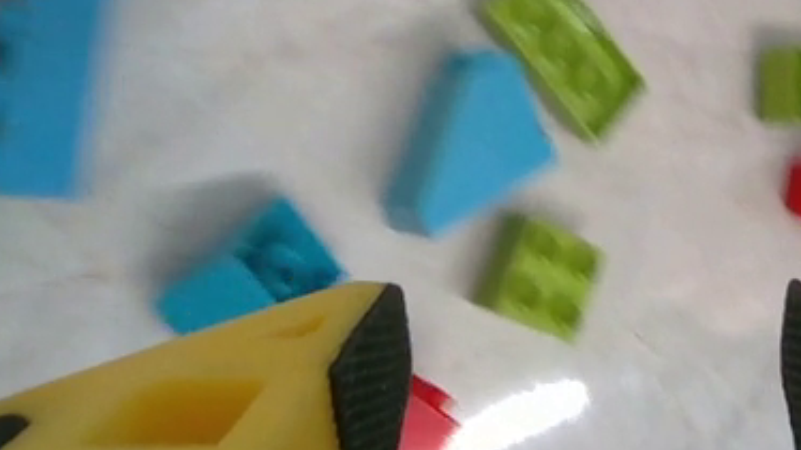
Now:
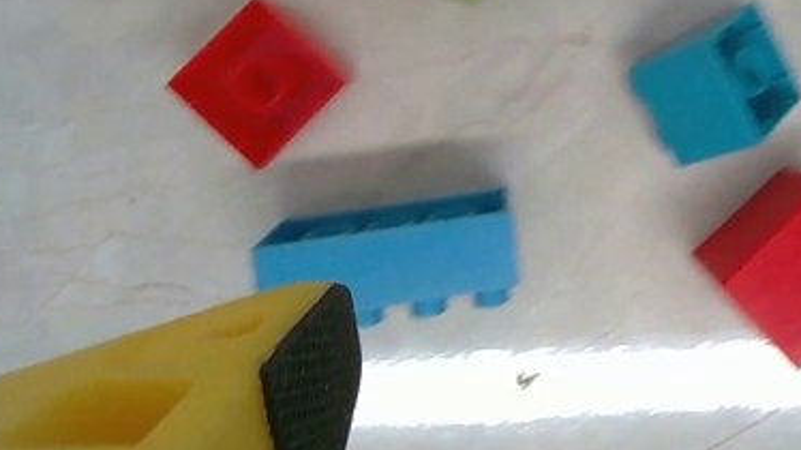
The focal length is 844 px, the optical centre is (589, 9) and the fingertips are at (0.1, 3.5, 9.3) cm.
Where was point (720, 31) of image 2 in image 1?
[250, 232]
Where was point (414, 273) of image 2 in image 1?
out of view
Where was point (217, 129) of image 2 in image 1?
out of view
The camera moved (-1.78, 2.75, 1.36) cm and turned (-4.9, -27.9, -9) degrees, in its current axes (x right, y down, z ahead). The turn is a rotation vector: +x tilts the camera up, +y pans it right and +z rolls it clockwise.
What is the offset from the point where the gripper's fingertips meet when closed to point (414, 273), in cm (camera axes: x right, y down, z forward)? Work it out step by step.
Match in image 1: out of view, so can't triangulate
Depth by eye ≈ 20.8 cm
Right of the camera = (x - centre x) · depth / focal length = (414 - 589) · 20.8 / 844 = -4.3 cm
Down from the camera = (y - centre y) · depth / focal length = (273 - 9) · 20.8 / 844 = 6.5 cm
From the fingertips = (right, down, depth) - fingertips = (-4.3, 6.5, 20.8) - (0.1, 3.5, 9.3) = (-4.4, 3.0, 11.5) cm
Between the fingers? no
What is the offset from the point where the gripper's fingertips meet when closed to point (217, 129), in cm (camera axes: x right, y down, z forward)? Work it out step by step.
Match in image 1: out of view, so can't triangulate
Depth by eye ≈ 20.9 cm
Right of the camera = (x - centre x) · depth / focal length = (217 - 589) · 20.9 / 844 = -9.2 cm
Down from the camera = (y - centre y) · depth / focal length = (129 - 9) · 20.9 / 844 = 3.0 cm
From the fingertips = (right, down, depth) - fingertips = (-9.2, 3.0, 20.9) - (0.1, 3.5, 9.3) = (-9.3, -0.5, 11.6) cm
Between the fingers? no
